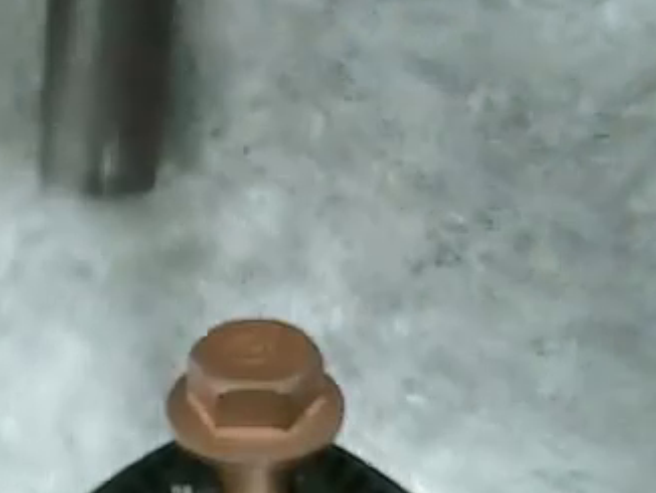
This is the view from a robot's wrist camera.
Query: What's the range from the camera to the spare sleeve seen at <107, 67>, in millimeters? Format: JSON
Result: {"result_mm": 128}
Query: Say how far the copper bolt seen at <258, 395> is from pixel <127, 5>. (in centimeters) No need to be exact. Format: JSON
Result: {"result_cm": 6}
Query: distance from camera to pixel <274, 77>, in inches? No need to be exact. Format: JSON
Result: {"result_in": 6}
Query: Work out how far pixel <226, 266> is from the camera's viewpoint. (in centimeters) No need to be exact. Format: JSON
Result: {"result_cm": 16}
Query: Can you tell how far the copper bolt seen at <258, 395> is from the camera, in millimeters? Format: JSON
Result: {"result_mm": 112}
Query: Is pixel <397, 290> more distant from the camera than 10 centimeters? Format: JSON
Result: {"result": true}
